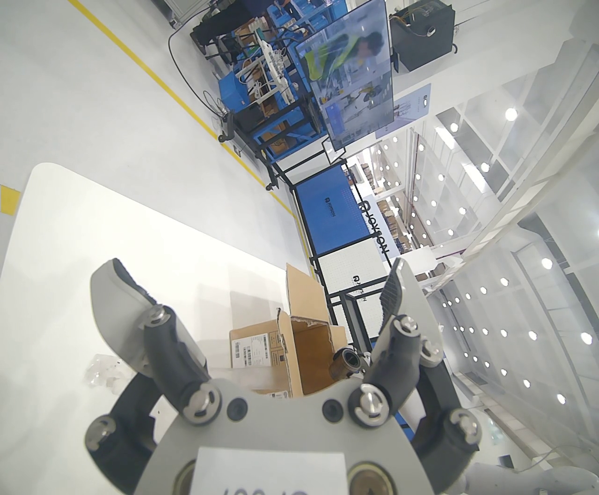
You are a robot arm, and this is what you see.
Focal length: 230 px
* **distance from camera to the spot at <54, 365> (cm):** 25
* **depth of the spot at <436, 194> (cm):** 538
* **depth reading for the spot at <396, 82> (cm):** 317
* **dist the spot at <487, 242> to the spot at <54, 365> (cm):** 656
